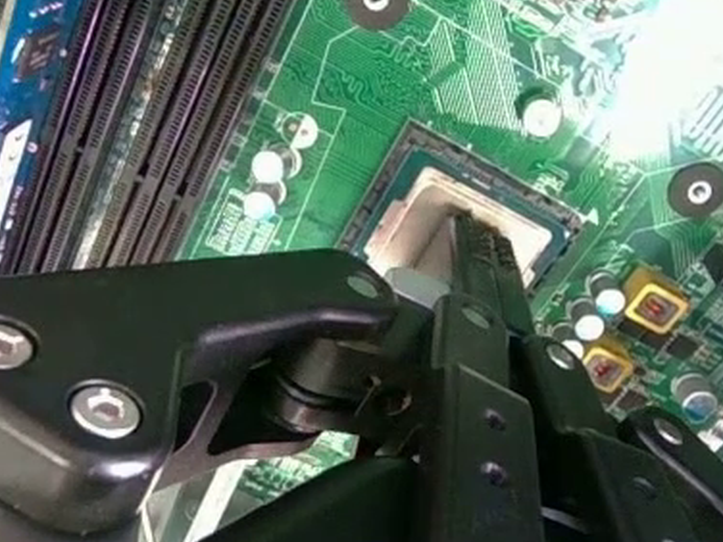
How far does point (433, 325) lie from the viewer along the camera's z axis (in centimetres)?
11.4

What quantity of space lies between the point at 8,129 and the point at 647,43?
11.4 cm

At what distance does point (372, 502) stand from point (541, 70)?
0.097 m

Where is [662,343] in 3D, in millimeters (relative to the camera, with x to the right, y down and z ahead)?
(69, 17, 170)

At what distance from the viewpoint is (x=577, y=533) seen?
88 millimetres

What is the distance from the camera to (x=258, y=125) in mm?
154

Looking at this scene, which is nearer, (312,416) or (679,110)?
(312,416)

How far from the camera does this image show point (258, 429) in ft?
0.356

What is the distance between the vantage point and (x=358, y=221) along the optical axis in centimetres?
16.0

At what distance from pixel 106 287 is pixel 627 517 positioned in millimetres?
65

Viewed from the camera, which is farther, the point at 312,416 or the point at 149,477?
the point at 312,416

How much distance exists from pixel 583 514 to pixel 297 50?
0.325ft

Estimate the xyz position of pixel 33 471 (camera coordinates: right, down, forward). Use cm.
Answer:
(-2.8, 1.7, 6.7)

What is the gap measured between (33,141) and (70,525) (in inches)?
3.91

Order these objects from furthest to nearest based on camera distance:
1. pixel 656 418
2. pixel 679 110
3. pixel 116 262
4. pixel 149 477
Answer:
pixel 116 262
pixel 679 110
pixel 656 418
pixel 149 477

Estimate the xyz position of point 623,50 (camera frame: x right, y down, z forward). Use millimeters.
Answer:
(49, -41, 142)

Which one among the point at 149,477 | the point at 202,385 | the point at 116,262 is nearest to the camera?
the point at 149,477

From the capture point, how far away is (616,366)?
0.544 ft

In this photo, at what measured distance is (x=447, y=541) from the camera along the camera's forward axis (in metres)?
0.069

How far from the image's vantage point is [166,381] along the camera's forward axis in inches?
3.10

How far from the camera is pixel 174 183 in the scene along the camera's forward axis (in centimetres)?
15.7

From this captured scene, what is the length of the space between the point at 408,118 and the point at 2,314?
0.093 meters

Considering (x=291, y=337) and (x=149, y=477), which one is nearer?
(x=149, y=477)
